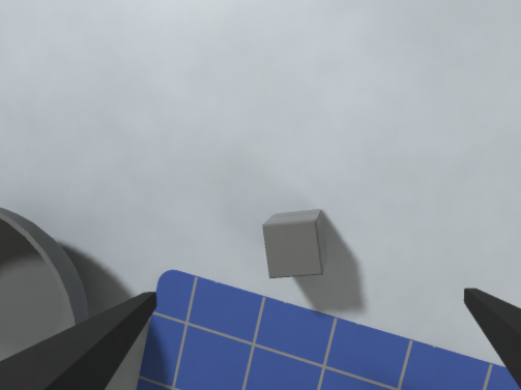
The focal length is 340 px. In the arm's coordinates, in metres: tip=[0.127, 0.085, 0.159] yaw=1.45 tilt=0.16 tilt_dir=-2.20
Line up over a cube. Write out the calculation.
Cube: at (295, 243)
Where the gripper would land: (331, 226)
Error right in the image ≈ -0.016 m
Error up in the image ≈ -0.002 m
Image right, in the arm's axes = (cos(yaw), sin(yaw)) = (cos(1.45), sin(1.45)) = (0.121, 0.993)
Image up, in the arm's axes = (-sin(yaw), cos(yaw)) = (-0.993, 0.121)
Move = error right * image right + error up * image up = -0.016 * (0.121, 0.993) + (-0.002) * (-0.993, 0.121) = (0.000, -0.016) m
Goal = tip + move = (0.127, 0.085) + (0.000, -0.016) = (0.127, 0.069) m
Distance to move = sqrt(0.000^2 + (-0.016)^2) = 0.016 m
Lined up before moving (within 0.02 m)? 0.016 < 0.02, so yes
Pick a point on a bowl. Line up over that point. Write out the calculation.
Bowl: at (23, 286)
Where the gripper would land: (331, 226)
Error right in the image ≈ -0.198 m
Error up in the image ≈ -0.043 m
Image right, in the arm's axes = (cos(yaw), sin(yaw)) = (cos(1.45), sin(1.45)) = (0.121, 0.993)
Image up, in the arm's axes = (-sin(yaw), cos(yaw)) = (-0.993, 0.121)
Move = error right * image right + error up * image up = -0.198 * (0.121, 0.993) + (-0.043) * (-0.993, 0.121) = (0.019, -0.202) m
Goal = tip + move = (0.127, 0.085) + (0.019, -0.202) = (0.146, -0.117) m
Distance to move = sqrt(0.019^2 + (-0.202)^2) = 0.203 m
Lined up before moving (within 0.02 m)? 0.203 >= 0.02, so no
